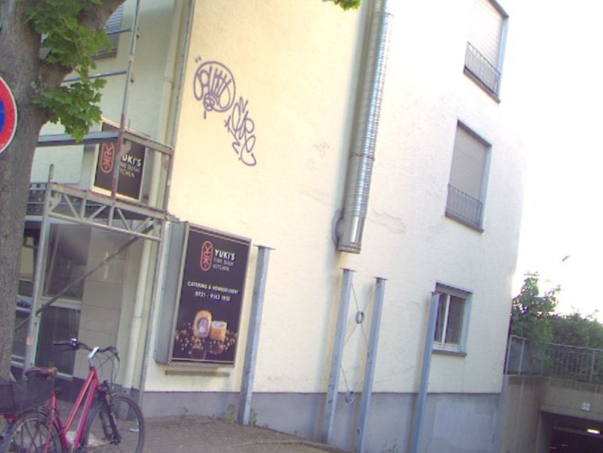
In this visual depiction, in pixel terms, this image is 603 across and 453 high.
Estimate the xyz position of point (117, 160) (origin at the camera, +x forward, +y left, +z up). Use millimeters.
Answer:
(7373, 1830, 632)

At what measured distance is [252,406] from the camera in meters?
9.92

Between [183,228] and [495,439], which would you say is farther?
[495,439]

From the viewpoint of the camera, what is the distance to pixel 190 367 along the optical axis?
8.62 meters

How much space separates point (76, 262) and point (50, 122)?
12.1ft

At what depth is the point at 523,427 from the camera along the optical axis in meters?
19.9

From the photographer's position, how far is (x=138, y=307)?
27.9 feet

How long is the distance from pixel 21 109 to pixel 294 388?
6637 mm

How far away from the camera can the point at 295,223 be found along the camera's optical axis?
10712mm

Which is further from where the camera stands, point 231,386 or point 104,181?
point 231,386

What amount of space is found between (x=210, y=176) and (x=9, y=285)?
374cm

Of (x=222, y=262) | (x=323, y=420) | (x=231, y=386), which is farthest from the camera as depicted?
(x=323, y=420)

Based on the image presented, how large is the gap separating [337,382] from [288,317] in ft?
4.88

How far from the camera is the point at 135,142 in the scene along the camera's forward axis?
7561 mm

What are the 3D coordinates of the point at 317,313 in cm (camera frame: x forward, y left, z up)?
(1132, -25, -128)

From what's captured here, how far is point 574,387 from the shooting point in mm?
21290

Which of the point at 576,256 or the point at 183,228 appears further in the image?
the point at 576,256

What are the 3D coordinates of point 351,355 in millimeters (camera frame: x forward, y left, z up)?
(12182, -823, -2044)

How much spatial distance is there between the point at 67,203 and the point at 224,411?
3.47 meters

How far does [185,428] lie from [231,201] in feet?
9.53

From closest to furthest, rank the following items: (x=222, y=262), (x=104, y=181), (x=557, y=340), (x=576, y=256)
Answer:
(x=104, y=181) < (x=222, y=262) < (x=557, y=340) < (x=576, y=256)

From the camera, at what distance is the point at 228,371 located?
960 cm

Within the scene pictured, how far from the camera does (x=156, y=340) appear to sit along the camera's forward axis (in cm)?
850
